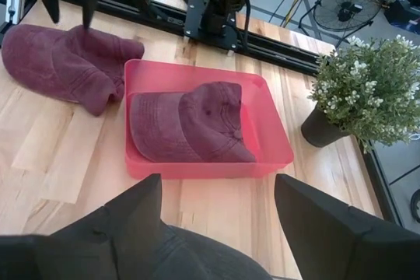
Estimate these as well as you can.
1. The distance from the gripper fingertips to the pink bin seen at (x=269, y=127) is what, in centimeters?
Approx. 35.0 cm.
